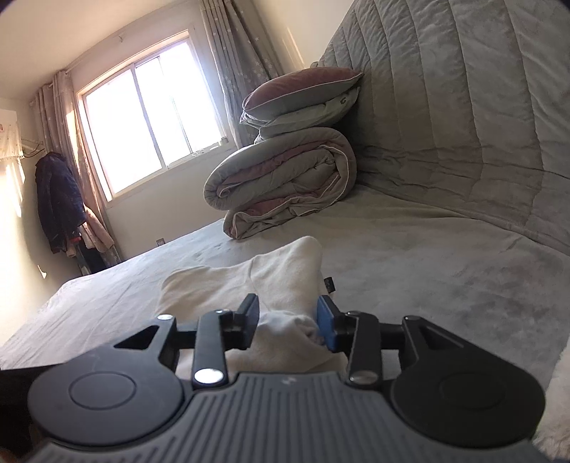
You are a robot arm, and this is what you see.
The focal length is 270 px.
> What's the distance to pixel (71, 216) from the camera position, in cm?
~179.4 cm
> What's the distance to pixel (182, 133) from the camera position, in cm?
~228.5 cm
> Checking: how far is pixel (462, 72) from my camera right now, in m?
~0.329 m
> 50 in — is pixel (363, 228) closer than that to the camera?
yes
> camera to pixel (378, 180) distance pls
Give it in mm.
~746 mm
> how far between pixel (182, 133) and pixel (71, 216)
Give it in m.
~1.325 m
